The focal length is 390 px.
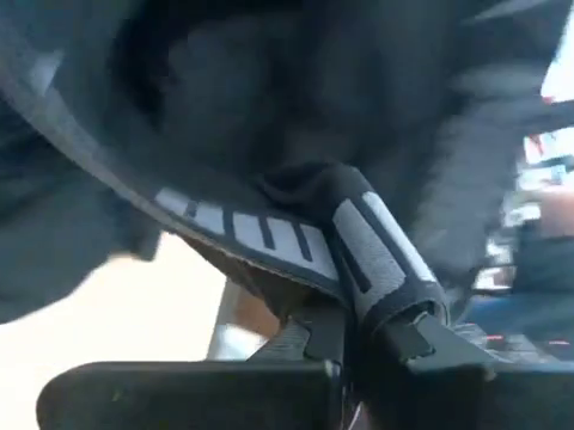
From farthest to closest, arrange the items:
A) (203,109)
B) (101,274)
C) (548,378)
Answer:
(101,274) > (203,109) > (548,378)

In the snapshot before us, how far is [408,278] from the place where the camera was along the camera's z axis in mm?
79

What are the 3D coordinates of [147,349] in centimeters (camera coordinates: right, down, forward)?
(-9.4, 9.1, 26.4)

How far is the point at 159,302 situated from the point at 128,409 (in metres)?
0.257

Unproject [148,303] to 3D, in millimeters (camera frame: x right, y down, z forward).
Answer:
(-95, 61, 269)

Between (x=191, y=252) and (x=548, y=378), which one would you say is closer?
(x=548, y=378)

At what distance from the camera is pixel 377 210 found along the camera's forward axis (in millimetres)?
99

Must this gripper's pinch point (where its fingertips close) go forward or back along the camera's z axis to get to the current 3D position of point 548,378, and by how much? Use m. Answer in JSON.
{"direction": "back", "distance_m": 0.076}

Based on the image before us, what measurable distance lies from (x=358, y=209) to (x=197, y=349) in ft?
0.801

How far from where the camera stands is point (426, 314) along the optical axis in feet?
0.237

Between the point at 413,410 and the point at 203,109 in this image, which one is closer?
the point at 413,410

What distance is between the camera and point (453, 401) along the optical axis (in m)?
0.041

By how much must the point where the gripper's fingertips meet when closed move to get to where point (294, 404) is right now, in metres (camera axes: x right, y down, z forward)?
(-0.015, -0.003, -0.074)

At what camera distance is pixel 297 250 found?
0.094 m

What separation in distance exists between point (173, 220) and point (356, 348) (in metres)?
0.051

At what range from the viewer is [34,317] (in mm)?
210

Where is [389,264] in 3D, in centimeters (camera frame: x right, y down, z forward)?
(2.2, 1.1, 8.4)

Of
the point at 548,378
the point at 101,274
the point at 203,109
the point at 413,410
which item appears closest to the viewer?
the point at 548,378

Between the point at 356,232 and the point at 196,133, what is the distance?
0.113m

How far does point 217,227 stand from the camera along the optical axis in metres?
0.095

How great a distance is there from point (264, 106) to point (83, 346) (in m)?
0.173

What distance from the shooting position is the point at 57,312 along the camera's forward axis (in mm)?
220

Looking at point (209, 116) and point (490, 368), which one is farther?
point (209, 116)

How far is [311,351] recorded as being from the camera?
0.199 feet

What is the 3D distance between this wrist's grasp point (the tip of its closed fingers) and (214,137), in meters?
0.105
